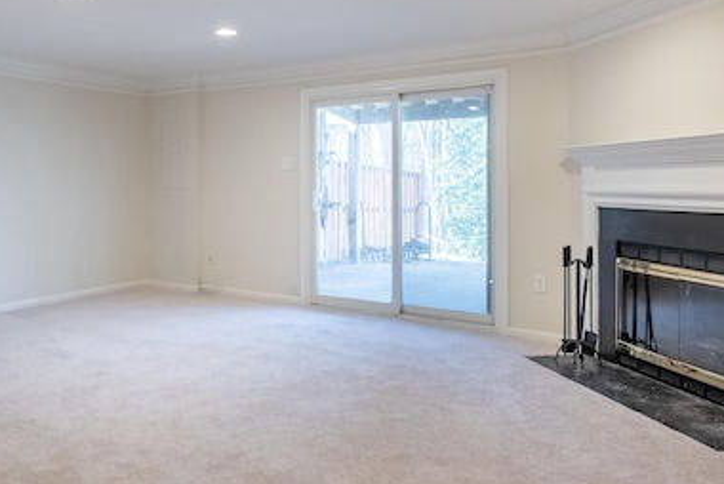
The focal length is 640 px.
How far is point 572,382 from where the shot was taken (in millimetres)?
4056

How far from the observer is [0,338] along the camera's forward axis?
4.52m

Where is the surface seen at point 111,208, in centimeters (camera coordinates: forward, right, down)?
(643, -265, -35)

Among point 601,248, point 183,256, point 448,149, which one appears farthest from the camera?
point 183,256

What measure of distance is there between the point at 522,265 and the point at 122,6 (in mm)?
3479

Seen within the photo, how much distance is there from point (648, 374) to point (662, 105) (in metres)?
1.63

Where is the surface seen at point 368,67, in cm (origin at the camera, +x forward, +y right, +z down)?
(558, 5, -154)

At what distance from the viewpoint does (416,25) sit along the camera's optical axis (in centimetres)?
454

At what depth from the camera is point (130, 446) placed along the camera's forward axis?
279 centimetres

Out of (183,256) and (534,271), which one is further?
(183,256)

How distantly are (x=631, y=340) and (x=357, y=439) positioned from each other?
2.24 m

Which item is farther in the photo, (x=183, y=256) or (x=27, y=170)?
(x=183, y=256)

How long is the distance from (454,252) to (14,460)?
3.82 m

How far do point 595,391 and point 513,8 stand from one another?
2.38 meters

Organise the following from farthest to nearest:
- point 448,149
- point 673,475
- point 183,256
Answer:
point 183,256 → point 448,149 → point 673,475

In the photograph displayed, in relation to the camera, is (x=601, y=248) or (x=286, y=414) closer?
(x=286, y=414)

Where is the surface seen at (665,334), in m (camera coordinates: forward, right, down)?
(4.18, 1.78, 0.54)

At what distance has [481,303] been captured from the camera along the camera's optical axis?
5.45 m

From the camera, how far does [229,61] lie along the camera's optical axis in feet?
18.6

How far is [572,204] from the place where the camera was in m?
4.92

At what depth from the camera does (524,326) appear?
17.1ft

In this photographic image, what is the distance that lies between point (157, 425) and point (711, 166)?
3.18 m

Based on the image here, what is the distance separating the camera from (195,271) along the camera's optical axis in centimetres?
669
